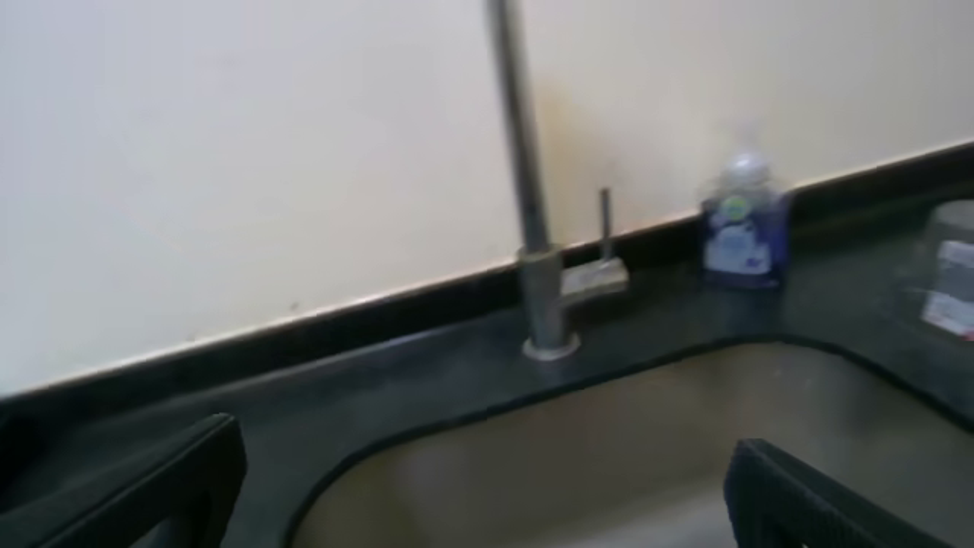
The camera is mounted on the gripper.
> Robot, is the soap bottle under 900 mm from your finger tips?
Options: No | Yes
Yes
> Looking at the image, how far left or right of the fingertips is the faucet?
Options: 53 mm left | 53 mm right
53 mm right
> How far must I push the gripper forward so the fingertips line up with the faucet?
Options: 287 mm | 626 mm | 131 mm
287 mm
